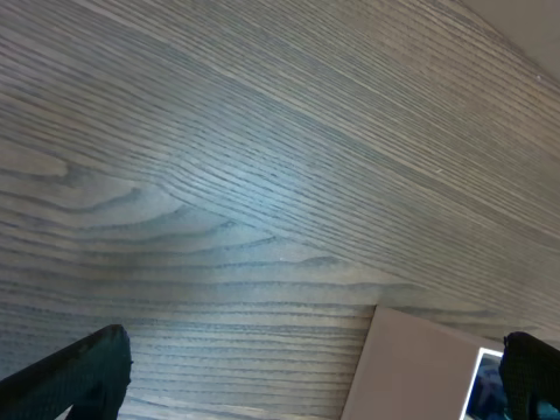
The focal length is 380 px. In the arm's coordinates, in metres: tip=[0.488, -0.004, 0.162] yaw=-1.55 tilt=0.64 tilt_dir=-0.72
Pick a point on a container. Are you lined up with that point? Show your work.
Container: pixel (412, 362)
Spot straight below the gripper: (200, 261)
Offset right in the image ≈ 0.125 m
Offset up in the image ≈ -0.065 m
Image right, in the arm's axes = (cos(yaw), sin(yaw)) = (cos(-1.55), sin(-1.55)) = (0.021, -1.000)
Image up, in the arm's axes = (-sin(yaw), cos(yaw)) = (1.000, 0.021)
Move = offset right · image right + offset up · image up = 0.125 · (0.021, -1.000) + (-0.065) · (1.000, 0.021) = (-0.062, -0.126) m
Goal = tip + move = (0.488, -0.004) + (-0.062, -0.126) = (0.426, -0.130) m
Length of the move = √((-0.062)² + (-0.126)²) = 0.140 m
Lined up (within 0.02 m)? 0.140 ≥ 0.02, so no
